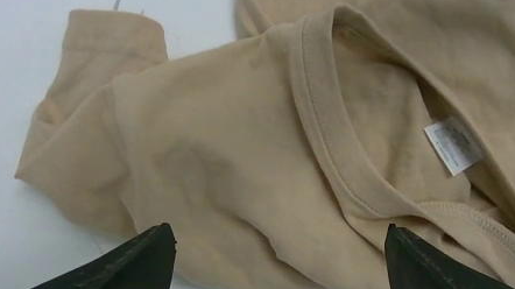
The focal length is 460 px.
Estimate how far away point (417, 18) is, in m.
0.273
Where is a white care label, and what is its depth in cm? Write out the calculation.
Pixel: (456, 147)
Endpoints: (440, 123), (469, 165)
Size in the image = sqrt((469 - 440)**2 + (165 - 123)**2) = 51 px
Actual size ~ 2.9 cm
Distance = focal length * actual size / size in the image = 460 * 2.9 / 51 = 26.2 cm
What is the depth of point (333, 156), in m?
0.240
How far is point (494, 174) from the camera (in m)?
0.251
